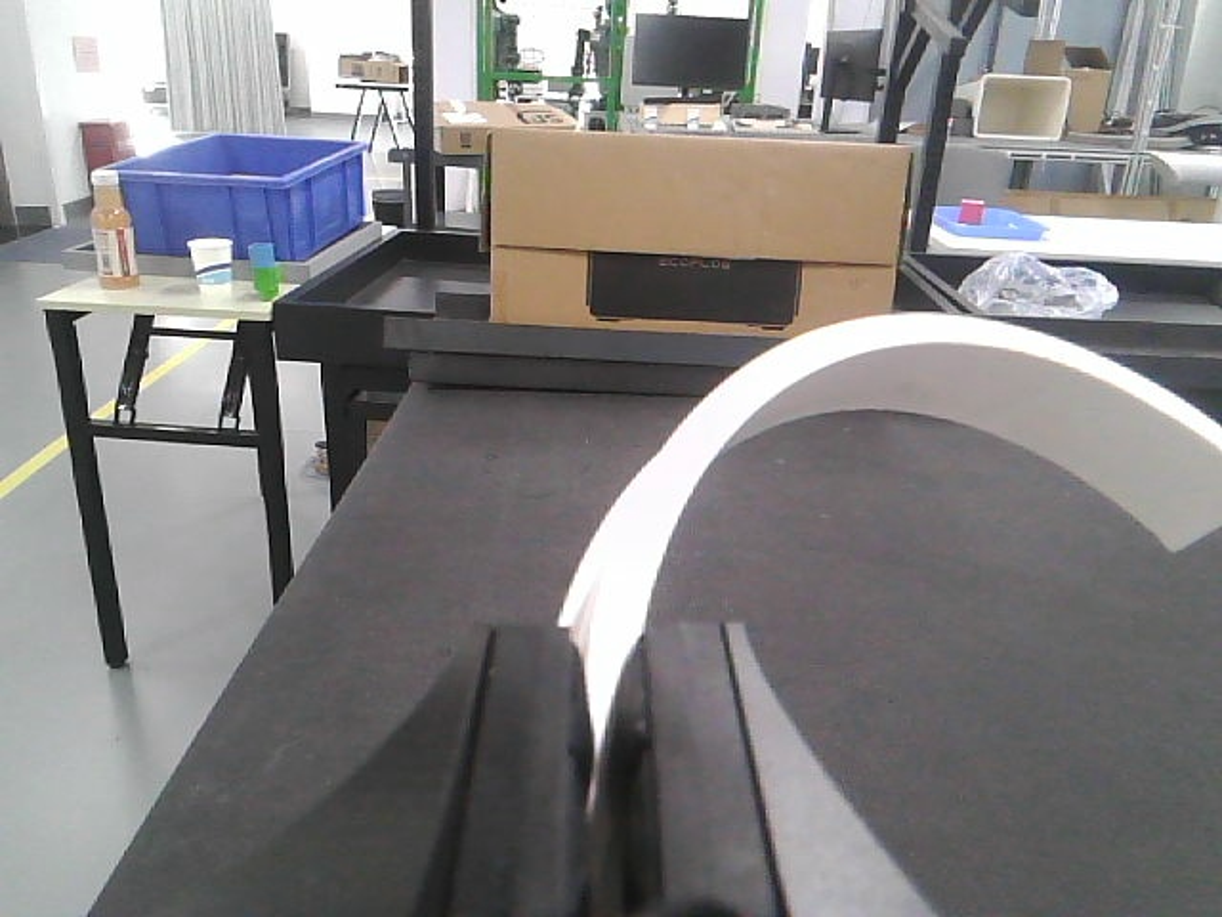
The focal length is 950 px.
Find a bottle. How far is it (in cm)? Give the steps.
Location: (115, 230)
Endpoints: (106, 168), (118, 288)
Span in the image = sqrt((118 - 106)^2 + (288 - 168)^2) = 121 px
Actual span: about 19.8 cm
Depth = focal length * actual span / span in the image = 950 * 19.8 / 121 = 155.5 cm
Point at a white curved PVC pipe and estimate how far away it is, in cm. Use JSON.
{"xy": [898, 373], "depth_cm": 16.9}
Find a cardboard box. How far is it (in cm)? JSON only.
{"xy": [697, 230], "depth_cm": 106.8}
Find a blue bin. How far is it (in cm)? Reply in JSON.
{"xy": [239, 191], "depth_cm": 166.3}
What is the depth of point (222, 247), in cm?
160.8
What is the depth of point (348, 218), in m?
1.915
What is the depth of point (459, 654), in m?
0.097
